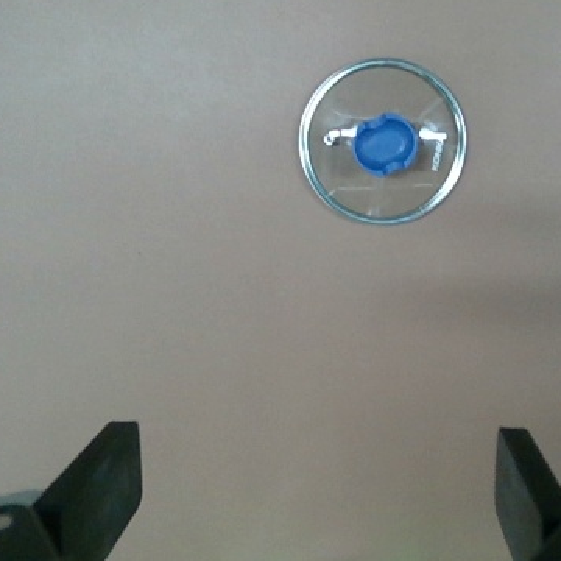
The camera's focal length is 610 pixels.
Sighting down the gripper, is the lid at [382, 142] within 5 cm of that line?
no

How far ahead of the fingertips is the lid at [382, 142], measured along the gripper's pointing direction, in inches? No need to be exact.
17

